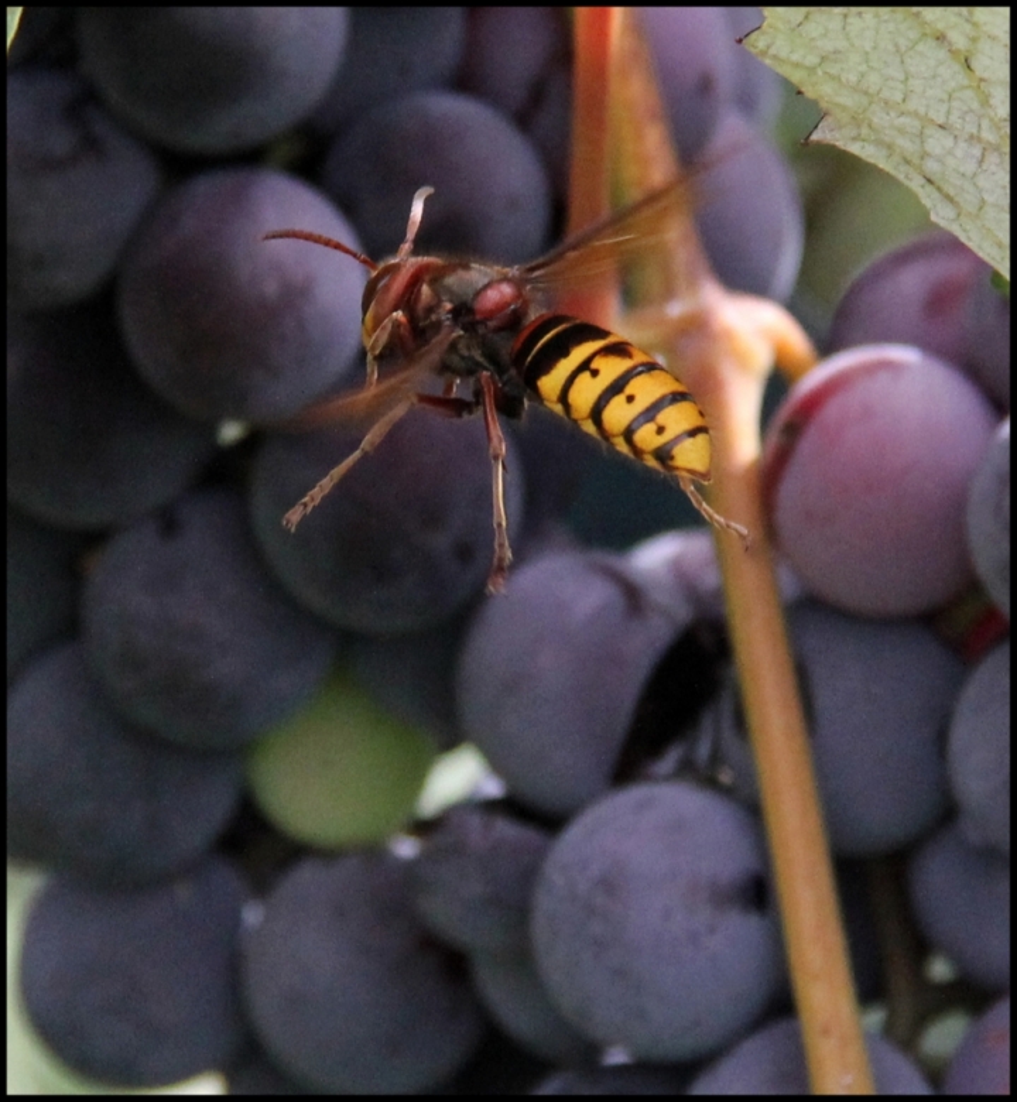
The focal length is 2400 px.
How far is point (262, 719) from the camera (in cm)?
18.2
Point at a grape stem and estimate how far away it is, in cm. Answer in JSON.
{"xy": [732, 407], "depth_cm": 17.0}
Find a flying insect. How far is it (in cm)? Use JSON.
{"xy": [516, 358], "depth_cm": 14.2}
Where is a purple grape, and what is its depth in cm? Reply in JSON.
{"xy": [658, 920], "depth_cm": 16.1}
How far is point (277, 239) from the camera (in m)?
0.168
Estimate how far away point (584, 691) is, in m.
0.174
